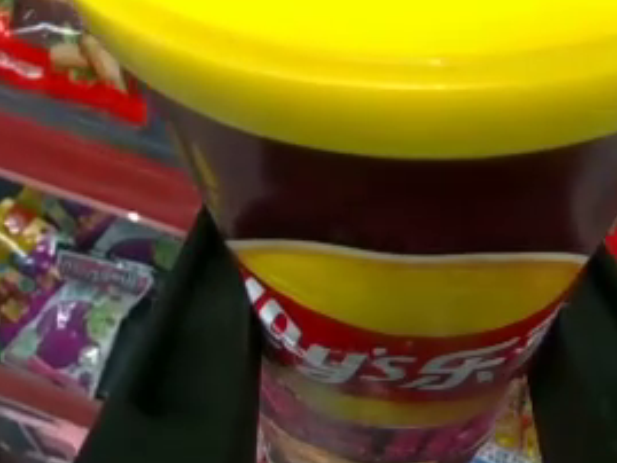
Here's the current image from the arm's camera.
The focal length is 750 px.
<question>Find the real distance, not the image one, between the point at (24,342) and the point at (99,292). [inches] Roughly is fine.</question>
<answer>3</answer>
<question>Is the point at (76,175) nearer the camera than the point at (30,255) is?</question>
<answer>Yes.</answer>
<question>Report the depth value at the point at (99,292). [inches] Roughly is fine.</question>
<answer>31</answer>
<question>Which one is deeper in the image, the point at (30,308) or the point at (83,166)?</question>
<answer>point at (30,308)</answer>
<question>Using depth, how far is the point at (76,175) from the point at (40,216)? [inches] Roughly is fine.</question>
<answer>18</answer>
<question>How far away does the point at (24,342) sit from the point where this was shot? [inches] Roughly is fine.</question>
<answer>30</answer>
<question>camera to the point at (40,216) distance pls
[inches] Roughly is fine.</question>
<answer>33</answer>
